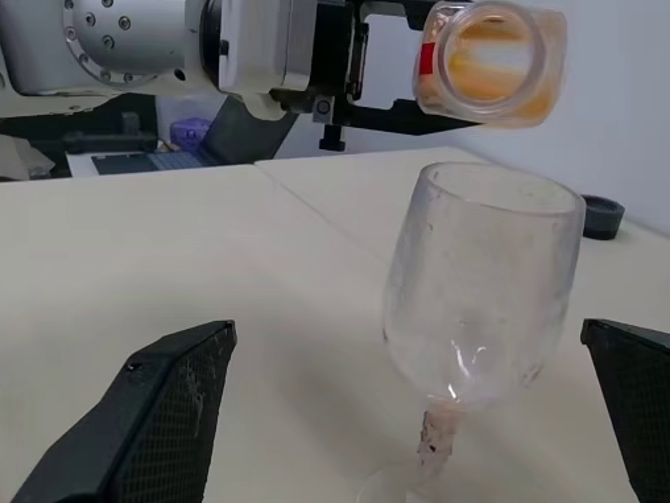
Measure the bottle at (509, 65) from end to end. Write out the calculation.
True span: about 5.6 cm
Edge pixels: (421, 49), (561, 75)
Span in the image = sqrt((561 - 421)^2 + (75 - 49)^2) = 142 px
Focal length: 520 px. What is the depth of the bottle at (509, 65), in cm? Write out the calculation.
Distance = focal length * true span / span in the image = 520 * 5.6 / 142 = 20.5 cm
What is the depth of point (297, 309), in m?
0.41
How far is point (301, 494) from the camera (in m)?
0.27
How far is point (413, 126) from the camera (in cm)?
24.4
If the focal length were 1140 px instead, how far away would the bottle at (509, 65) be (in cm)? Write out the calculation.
Distance = focal length * true span / span in the image = 1140 * 5.6 / 142 = 45.0 cm
